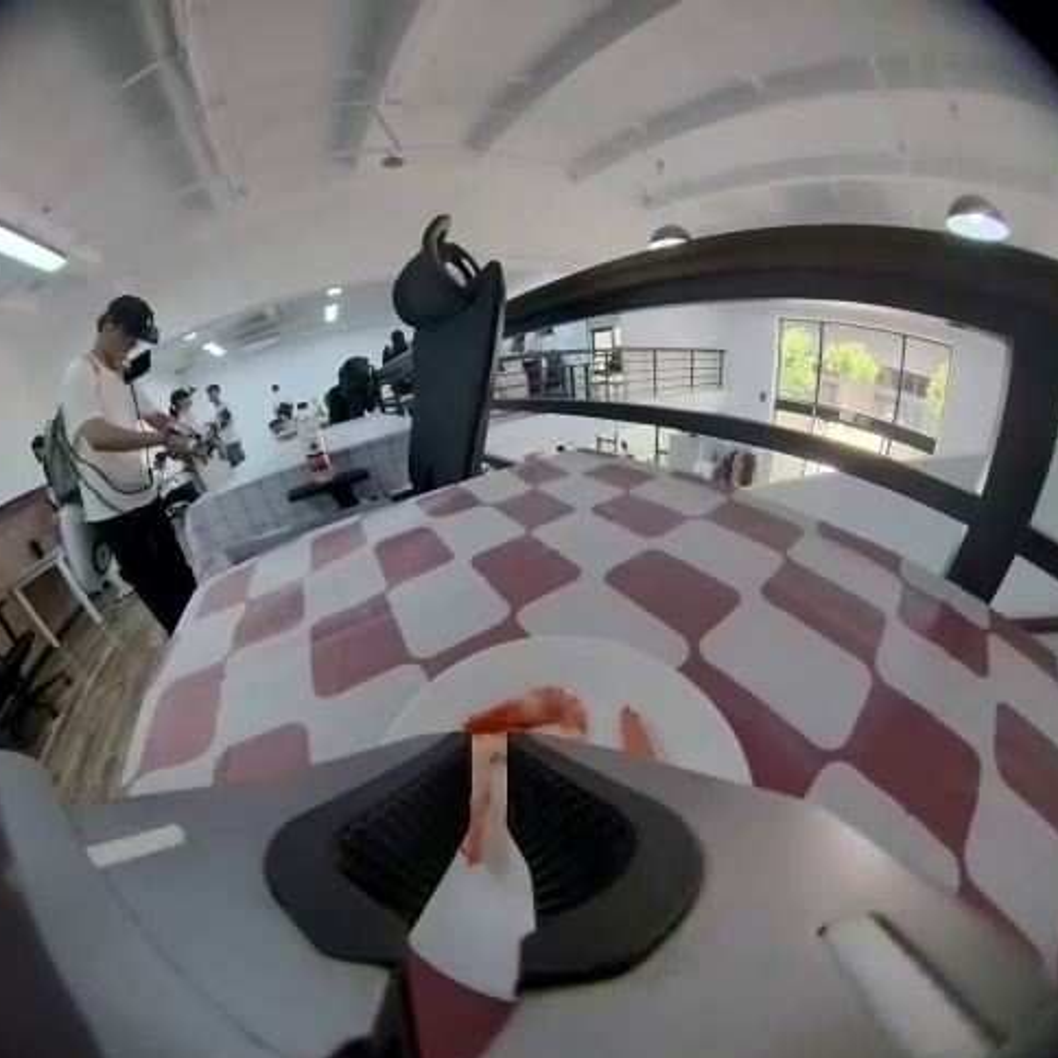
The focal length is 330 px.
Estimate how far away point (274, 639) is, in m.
0.227
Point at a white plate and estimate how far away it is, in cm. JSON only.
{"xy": [691, 735], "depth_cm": 11.7}
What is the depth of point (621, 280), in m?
0.364
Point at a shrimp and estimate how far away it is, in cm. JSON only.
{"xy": [560, 709], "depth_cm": 14.3}
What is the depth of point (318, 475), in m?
0.865
